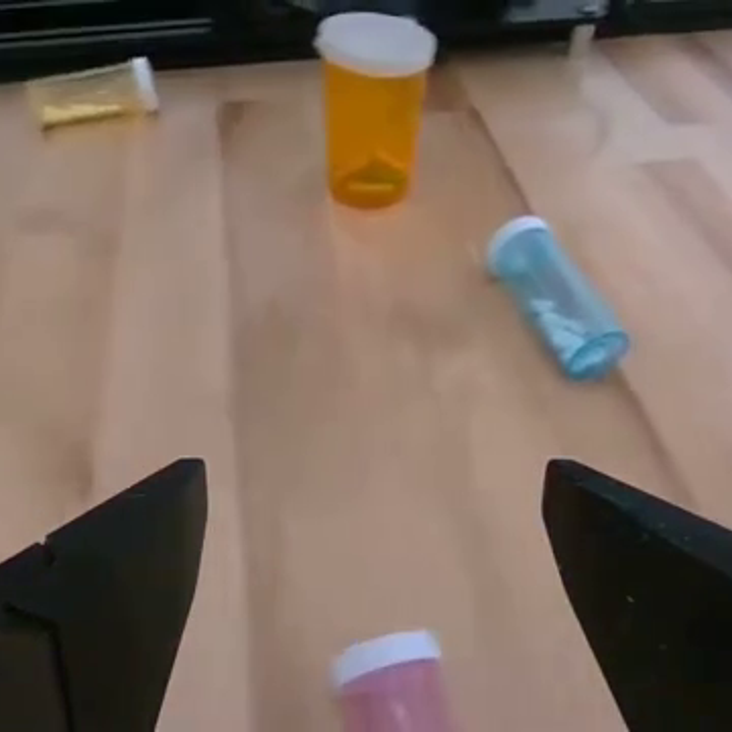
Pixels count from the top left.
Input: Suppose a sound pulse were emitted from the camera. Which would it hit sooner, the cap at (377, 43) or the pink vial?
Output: the pink vial
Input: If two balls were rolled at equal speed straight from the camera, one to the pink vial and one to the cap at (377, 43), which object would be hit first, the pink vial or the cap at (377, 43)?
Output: the pink vial
